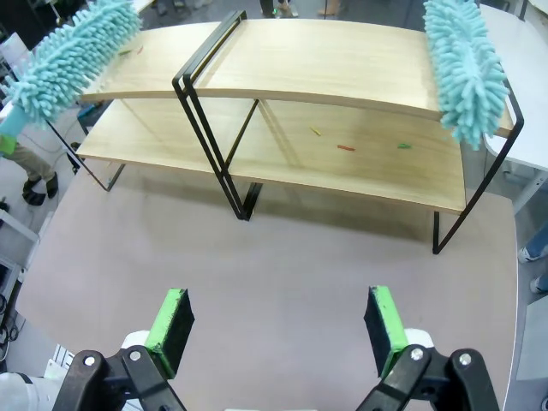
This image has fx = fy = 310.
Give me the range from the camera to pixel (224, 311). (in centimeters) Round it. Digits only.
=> 56
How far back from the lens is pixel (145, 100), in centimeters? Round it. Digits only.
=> 67
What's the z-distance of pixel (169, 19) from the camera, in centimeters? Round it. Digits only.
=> 310
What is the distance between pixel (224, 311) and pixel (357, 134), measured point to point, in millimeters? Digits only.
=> 405
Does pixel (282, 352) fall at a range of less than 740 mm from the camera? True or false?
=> true
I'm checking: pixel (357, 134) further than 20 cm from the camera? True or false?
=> true
